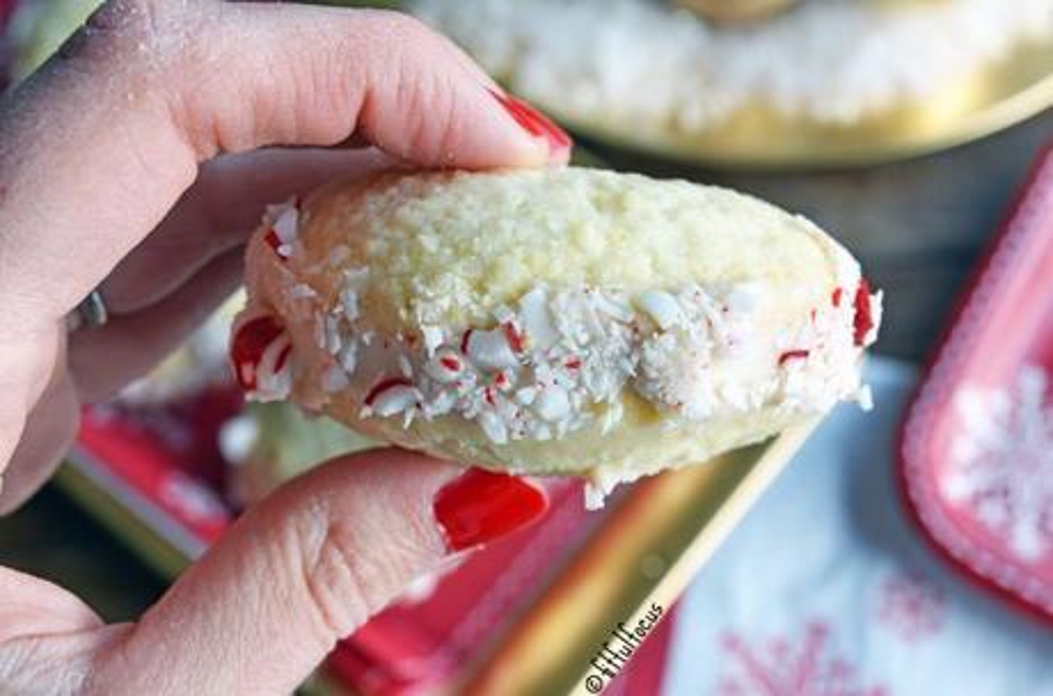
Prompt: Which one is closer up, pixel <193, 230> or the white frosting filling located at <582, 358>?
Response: white frosting filling located at <582, 358>

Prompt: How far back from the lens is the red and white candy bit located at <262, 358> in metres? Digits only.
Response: 0.26

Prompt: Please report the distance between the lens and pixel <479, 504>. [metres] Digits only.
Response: 0.27

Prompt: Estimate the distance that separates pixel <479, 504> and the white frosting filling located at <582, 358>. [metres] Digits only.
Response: 0.04

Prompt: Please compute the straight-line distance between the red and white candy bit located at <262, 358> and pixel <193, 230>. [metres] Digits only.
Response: 0.06

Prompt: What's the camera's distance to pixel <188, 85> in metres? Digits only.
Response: 0.25

